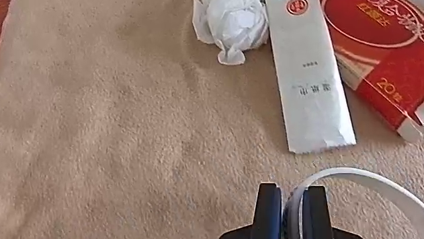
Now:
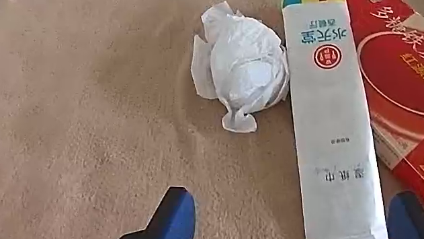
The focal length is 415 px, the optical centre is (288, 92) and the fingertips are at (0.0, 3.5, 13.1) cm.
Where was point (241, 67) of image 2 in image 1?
[231, 15]
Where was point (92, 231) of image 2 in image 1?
[117, 141]
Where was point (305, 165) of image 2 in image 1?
[284, 85]
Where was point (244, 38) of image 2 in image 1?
out of view
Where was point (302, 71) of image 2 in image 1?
[278, 18]
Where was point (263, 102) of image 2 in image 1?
[249, 41]
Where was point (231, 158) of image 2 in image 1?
[226, 85]
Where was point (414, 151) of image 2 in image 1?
[372, 73]
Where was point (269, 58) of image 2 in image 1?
[252, 8]
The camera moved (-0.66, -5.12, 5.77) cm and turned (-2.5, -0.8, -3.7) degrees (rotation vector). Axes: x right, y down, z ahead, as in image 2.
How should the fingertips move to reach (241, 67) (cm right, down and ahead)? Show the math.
Match in image 1: (231, 15)
Lens distortion: small
With the camera's turn undone = (231, 15) rotated by (2.5, 0.8, 3.7) degrees = (242, -7)
Parallax in y = -7 - 67 = -74 px
Pixels from centre = -7 - 92 = -99 px
Depth = (focal length × move down - pixels from centre × move ahead) / parallax = (415 × (-5.12) - (-99) × 5.77) / (-74) = (-2124.8 - (-571.23)) / (-74) = -1553.57 / (-74) = 21.0 cm
Right of the camera = (x - centre x) × depth / focal length = (241 - 288) × 21.0 / 415 = -2.4 cm
Down from the camera = (y - centre y) × depth / focal length = (67 - 92) × 21.0 / 415 = -1.3 cm
From the fingertips = (right, down, depth) - fingertips = (-2.4, -1.3, 21.0) - (0.0, 3.5, 13.1) = (-2.4, -4.8, 7.9) cm
Between the fingers? no
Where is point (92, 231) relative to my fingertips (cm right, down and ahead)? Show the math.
Match in image 1: (117, 141)
Lens distortion: too large to triangulate
Estimated depth ≈ 16.6 cm
Right of the camera ≈ -8.9 cm
Down from the camera ≈ 6.3 cm
From the fingertips = (right, down, depth) - fingertips = (-8.9, 6.3, 16.6) - (0.0, 3.5, 13.1) = (-8.9, 2.8, 3.5) cm
Between the fingers? no
